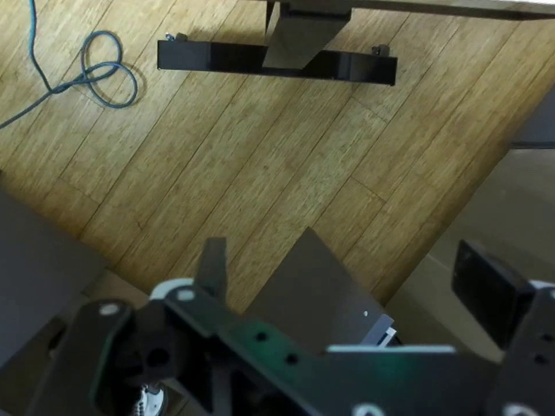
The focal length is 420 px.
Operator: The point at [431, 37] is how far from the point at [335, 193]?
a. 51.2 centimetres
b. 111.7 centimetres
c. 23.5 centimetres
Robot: a
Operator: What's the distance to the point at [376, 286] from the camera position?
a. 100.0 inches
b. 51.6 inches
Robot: b
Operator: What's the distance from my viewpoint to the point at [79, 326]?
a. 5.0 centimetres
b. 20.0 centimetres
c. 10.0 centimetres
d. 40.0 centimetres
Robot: c
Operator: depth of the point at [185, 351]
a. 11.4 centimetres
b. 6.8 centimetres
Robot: a
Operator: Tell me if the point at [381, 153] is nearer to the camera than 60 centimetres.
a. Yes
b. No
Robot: b
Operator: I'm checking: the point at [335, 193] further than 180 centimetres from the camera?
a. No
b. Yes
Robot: a
